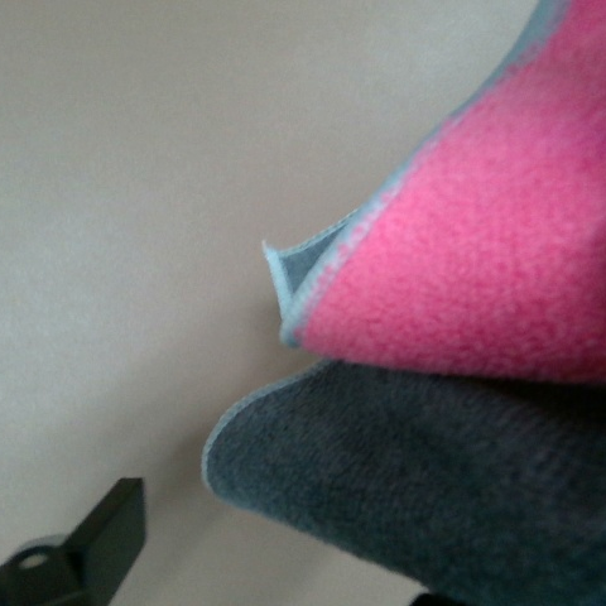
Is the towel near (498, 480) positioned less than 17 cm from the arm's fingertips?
Yes
